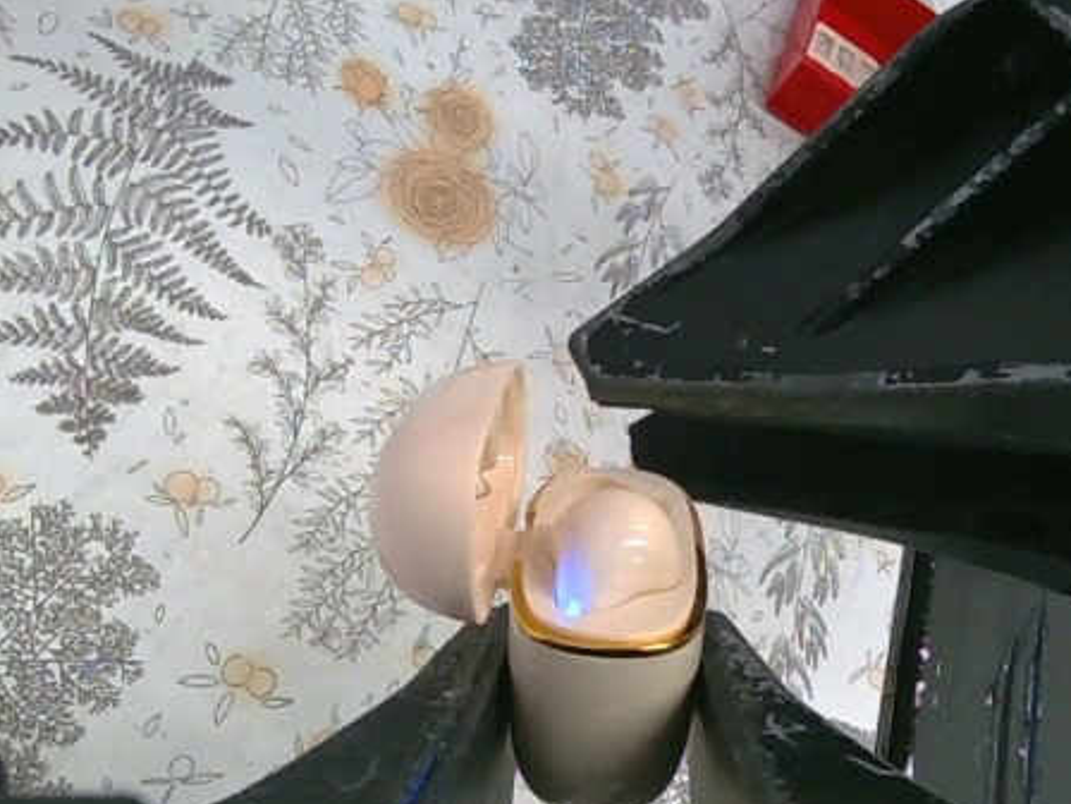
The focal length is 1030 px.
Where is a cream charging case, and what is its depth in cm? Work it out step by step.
Location: (598, 565)
Opposite edges: (437, 384), (681, 750)
Size in the image = sqrt((681 - 437)**2 + (750 - 384)**2) = 440 px
Physical size ~ 5.1 cm
Distance = focal length * physical size / size in the image = 1030 * 5.1 / 440 = 11.9 cm
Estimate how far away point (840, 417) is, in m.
0.140
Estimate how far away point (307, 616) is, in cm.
32.5
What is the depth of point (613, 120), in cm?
45.2
